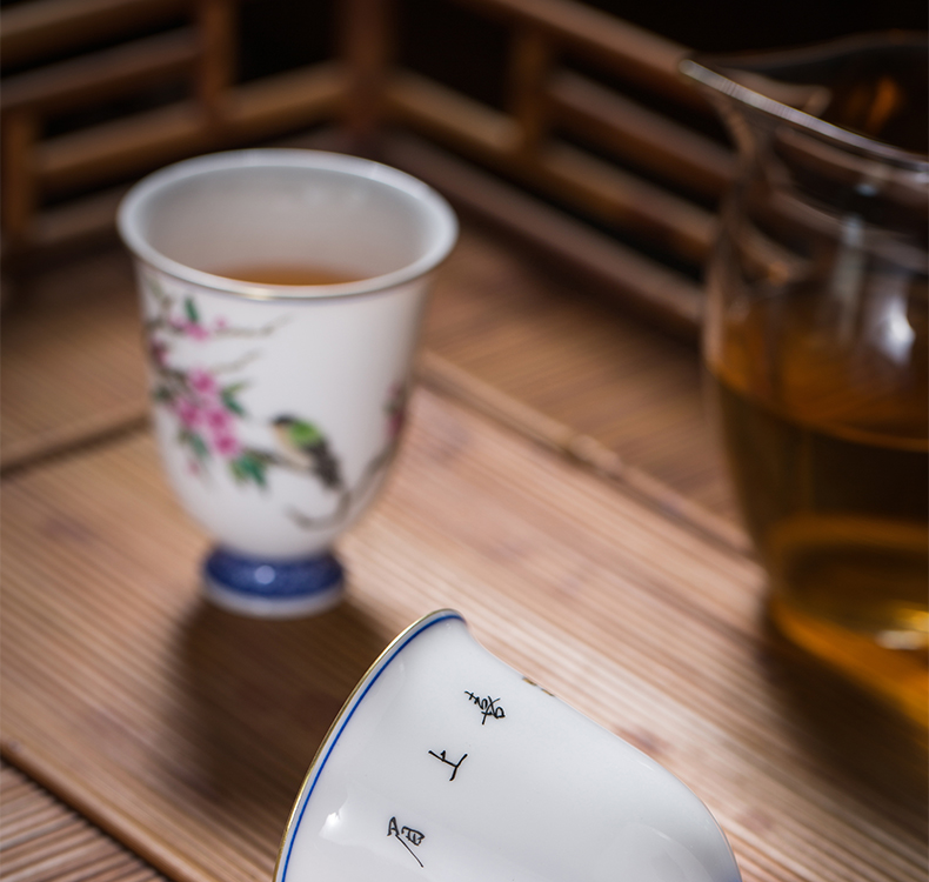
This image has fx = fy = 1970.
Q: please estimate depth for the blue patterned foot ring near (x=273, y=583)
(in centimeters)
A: 36.6
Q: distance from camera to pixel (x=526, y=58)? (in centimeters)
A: 48.5
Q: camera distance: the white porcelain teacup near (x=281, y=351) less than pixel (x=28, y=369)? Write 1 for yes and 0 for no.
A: 1
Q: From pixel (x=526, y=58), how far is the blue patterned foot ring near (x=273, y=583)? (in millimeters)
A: 177
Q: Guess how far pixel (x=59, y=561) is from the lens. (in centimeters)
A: 37.6
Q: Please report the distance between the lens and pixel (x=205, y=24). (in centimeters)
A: 48.3
